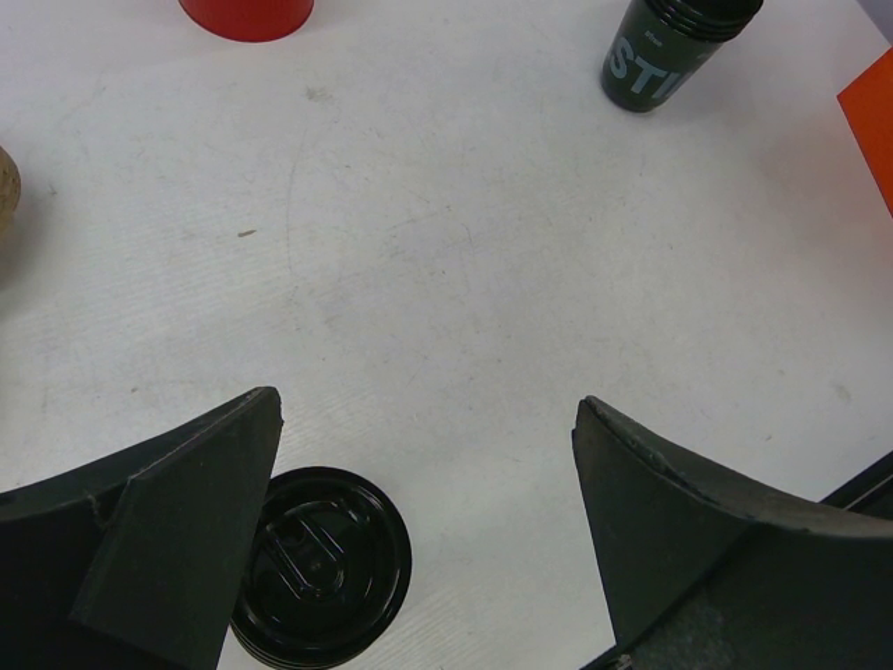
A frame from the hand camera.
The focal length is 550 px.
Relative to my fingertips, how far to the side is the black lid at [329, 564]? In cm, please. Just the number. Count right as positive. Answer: -5.3
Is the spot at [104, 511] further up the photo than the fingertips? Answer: no
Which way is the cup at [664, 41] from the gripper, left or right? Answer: right
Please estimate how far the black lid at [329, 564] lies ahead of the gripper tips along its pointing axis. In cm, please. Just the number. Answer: 0.6
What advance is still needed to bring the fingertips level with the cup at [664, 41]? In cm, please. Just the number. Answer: 34.4
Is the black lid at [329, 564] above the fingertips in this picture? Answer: no
